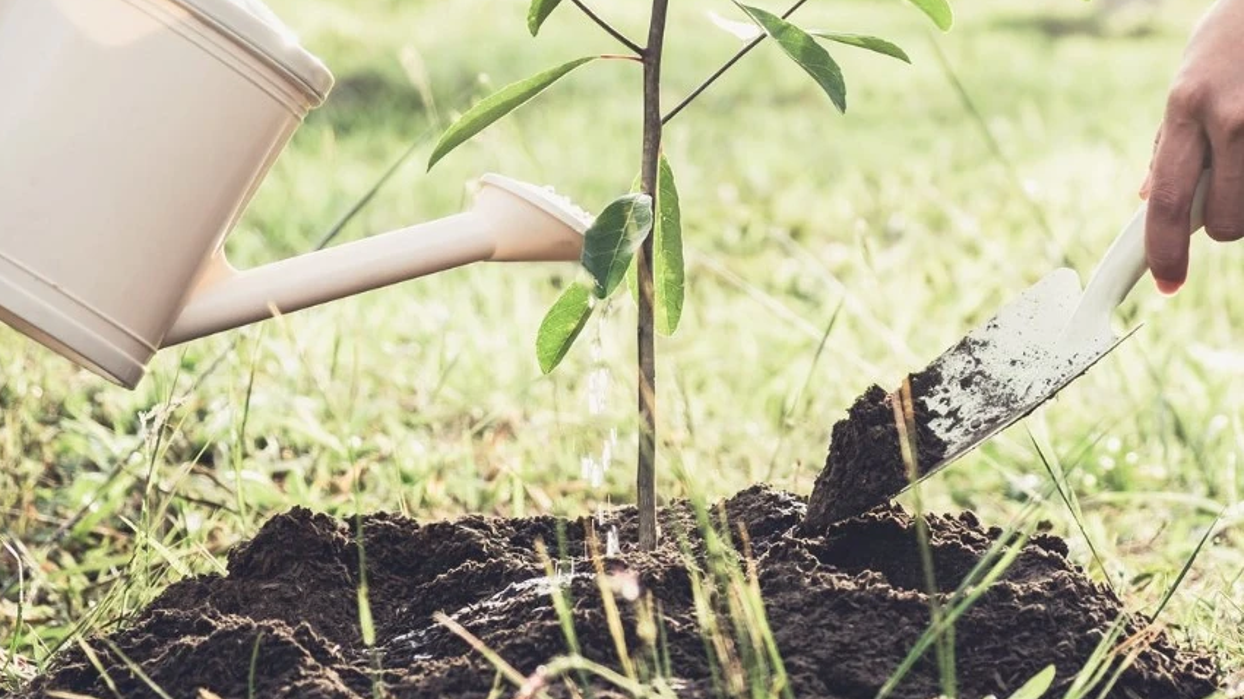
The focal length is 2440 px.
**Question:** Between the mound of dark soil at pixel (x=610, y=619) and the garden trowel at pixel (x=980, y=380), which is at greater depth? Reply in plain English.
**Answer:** In terms of distance to the camera, between the mound of dark soil at pixel (x=610, y=619) and the garden trowel at pixel (x=980, y=380) the larger belongs to the garden trowel.

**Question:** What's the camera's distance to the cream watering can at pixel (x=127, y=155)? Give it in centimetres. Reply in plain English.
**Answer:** The camera is separated from the cream watering can at pixel (x=127, y=155) by 105.6cm.

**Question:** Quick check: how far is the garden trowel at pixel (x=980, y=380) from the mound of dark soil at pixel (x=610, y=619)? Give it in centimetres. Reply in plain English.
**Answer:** The garden trowel at pixel (x=980, y=380) and the mound of dark soil at pixel (x=610, y=619) sit about 24.9cm from each other.

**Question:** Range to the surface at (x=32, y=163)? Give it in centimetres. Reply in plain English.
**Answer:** Measured from the camera, the surface at (x=32, y=163) is 104.9cm away.

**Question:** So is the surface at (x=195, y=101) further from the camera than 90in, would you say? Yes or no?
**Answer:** no

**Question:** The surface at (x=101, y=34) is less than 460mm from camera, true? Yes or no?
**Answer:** no

